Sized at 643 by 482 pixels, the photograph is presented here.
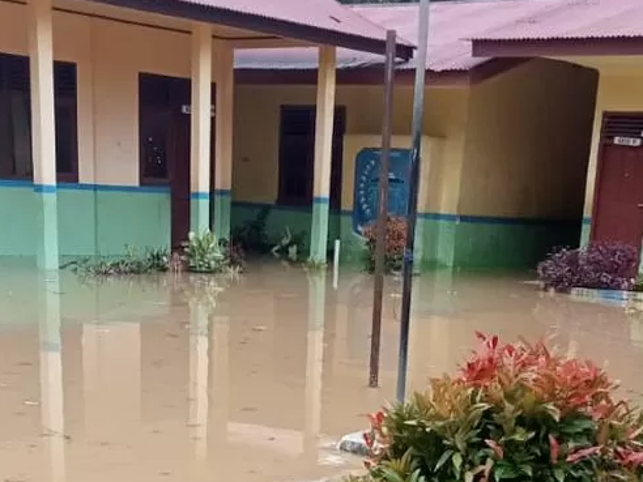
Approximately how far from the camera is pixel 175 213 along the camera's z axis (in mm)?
12175

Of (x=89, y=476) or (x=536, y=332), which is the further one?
(x=536, y=332)

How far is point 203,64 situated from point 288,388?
6.35 metres

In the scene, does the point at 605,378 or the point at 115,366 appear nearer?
the point at 605,378

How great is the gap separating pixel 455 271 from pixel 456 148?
6.91 ft

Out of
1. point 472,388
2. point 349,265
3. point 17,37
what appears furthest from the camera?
point 349,265

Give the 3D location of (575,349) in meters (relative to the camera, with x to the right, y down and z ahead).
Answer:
(2.48, 1.06, 7.09)

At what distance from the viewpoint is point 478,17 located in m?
14.9

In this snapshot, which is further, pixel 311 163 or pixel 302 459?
pixel 311 163

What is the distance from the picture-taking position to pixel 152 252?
10914mm

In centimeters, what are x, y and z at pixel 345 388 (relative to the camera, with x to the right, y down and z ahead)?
(18, 111, 554)

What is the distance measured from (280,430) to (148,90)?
816 cm

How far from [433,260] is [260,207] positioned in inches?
149

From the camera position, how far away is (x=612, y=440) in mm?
1975

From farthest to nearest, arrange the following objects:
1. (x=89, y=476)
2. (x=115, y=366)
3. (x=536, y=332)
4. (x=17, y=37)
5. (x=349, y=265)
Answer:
(x=349, y=265)
(x=17, y=37)
(x=536, y=332)
(x=115, y=366)
(x=89, y=476)

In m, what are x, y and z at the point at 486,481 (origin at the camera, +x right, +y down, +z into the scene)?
(0.42, 0.62, 1.87)

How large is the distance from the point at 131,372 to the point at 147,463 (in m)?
1.70

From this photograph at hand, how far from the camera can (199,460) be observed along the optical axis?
416 centimetres

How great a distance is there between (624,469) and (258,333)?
17.8 feet

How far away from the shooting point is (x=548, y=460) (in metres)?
1.91

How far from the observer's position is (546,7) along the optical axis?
13812 mm

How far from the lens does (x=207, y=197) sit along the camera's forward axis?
10845 mm

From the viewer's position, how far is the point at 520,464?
6.18 feet
